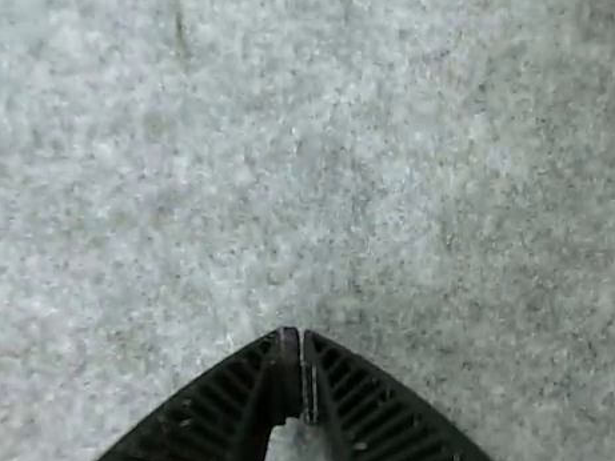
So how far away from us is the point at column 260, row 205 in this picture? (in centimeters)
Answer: 14.5 cm
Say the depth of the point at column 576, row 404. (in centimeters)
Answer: 13.3 cm
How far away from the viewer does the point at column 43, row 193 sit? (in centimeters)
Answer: 15.1 cm
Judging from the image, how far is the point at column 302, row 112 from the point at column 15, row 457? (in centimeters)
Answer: 10.6 cm
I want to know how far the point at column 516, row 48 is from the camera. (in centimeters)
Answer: 14.5 cm
